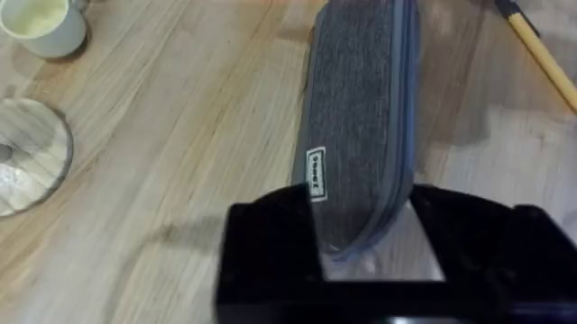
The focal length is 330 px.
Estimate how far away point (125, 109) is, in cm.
28.7
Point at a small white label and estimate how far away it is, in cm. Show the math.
Position in the image: (315, 154)
Edge pixels: (315, 149), (317, 201)
Apparent span = √((317 − 315)² + (201 − 149)²) = 52 px
Real span ≈ 3.7 cm
Distance = focal length × real span ÷ apparent span = 330 × 3.7 ÷ 52 = 23.5 cm
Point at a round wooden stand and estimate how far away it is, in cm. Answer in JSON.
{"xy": [34, 133], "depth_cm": 27.0}
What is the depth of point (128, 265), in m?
0.25
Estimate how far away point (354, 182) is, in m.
0.20
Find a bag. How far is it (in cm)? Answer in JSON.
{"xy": [353, 157], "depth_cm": 20.1}
